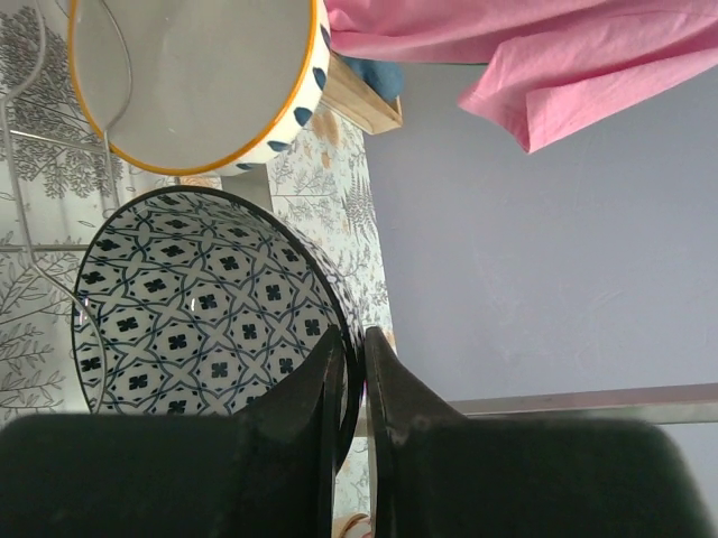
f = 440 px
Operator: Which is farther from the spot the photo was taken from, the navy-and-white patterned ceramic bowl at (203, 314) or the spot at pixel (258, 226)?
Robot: the navy-and-white patterned ceramic bowl at (203, 314)
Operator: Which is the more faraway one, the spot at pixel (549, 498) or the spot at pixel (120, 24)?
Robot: the spot at pixel (120, 24)
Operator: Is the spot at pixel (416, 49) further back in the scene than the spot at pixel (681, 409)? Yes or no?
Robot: yes
